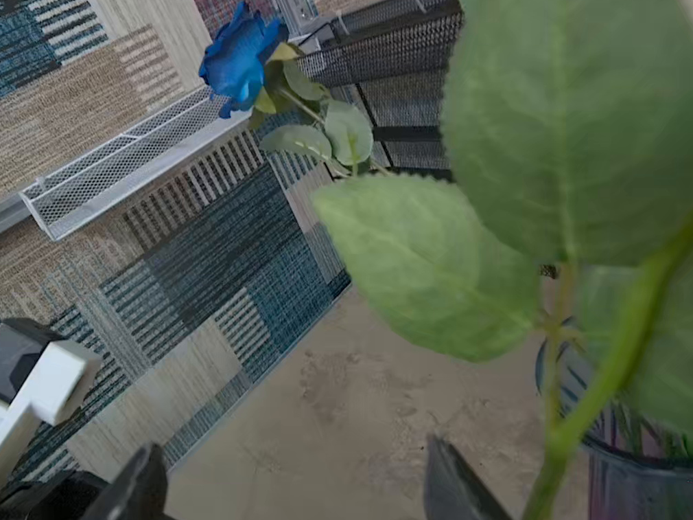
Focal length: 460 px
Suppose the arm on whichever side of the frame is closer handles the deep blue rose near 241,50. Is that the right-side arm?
no
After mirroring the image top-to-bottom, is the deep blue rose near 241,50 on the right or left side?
left
